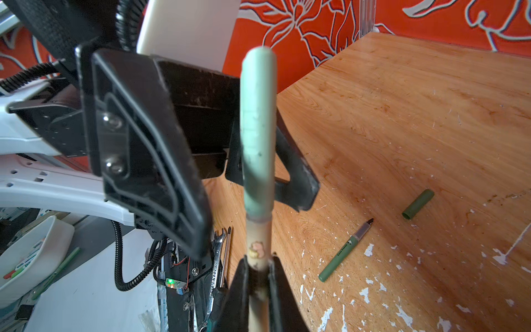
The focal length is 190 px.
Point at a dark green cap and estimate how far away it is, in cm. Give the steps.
Pixel: (417, 204)
Endpoints: (404, 218), (431, 190)
Apparent span = sqrt((431 - 404)^2 + (218 - 190)^2) = 39 px
Real span ≈ 6.1 cm
Depth = focal length * real span / apparent span = 190 * 6.1 / 39 = 29.7 cm
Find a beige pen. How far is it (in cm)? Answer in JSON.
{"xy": [258, 246], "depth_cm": 7.5}
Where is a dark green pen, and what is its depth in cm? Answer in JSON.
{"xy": [341, 255], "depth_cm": 28.3}
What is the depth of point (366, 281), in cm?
26.2
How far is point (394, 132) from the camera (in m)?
0.382
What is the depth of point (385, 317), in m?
0.235
